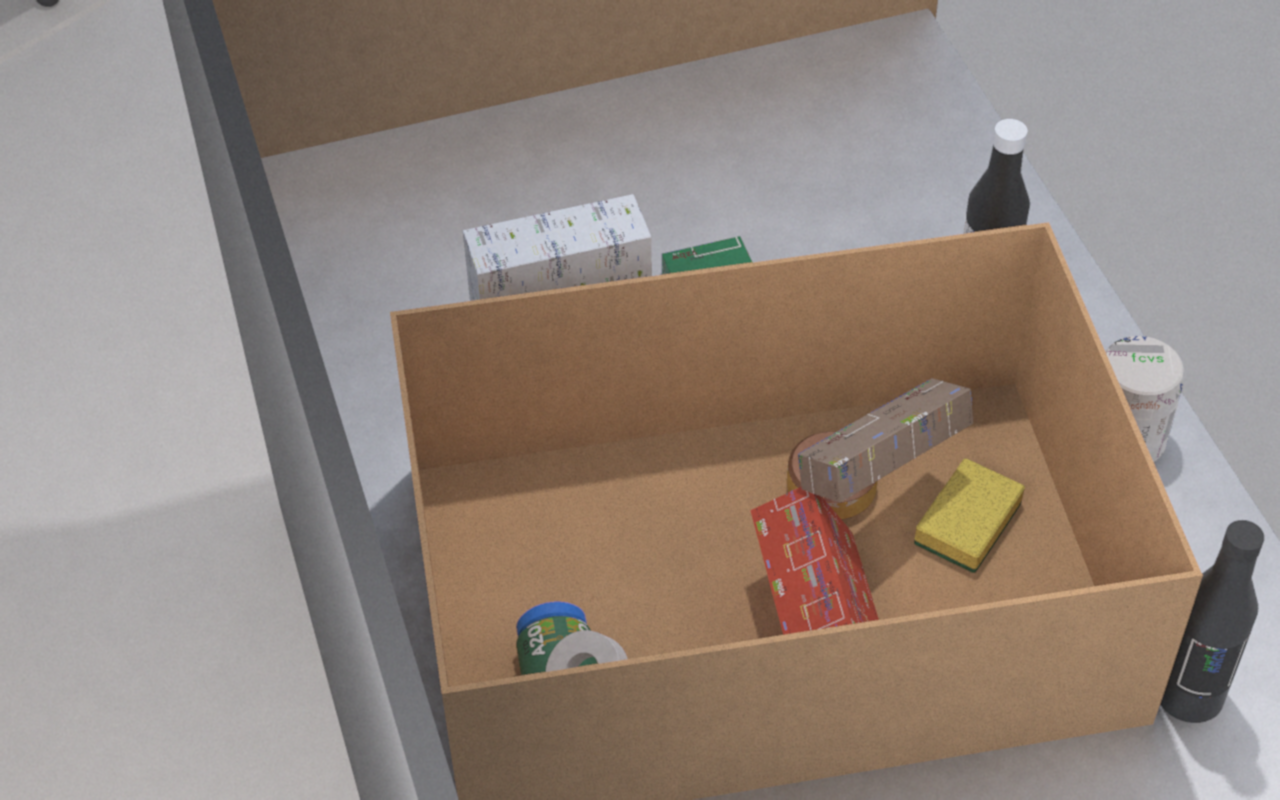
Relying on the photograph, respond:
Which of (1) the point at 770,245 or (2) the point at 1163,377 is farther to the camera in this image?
(1) the point at 770,245

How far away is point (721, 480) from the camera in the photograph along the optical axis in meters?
1.976

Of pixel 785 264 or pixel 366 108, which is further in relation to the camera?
pixel 366 108

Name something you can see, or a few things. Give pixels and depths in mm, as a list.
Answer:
- sponge (969, 515): 1912 mm

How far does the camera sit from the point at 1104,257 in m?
3.029

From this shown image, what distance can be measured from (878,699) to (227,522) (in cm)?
127.8

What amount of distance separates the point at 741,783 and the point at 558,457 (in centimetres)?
39.8

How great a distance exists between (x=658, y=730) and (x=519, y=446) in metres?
0.413

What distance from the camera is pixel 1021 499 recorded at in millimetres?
1944

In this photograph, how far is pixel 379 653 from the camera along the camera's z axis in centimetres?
114.2

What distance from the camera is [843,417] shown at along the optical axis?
2.026 m

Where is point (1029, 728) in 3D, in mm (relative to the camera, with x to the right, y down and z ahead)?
(331, 279, 1768)

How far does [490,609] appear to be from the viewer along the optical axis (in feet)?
6.177

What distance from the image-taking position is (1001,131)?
195.3 cm

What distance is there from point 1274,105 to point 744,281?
1.672m

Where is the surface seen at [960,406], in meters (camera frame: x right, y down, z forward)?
(0.289, 0.006, 1.879)

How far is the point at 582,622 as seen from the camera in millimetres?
1806
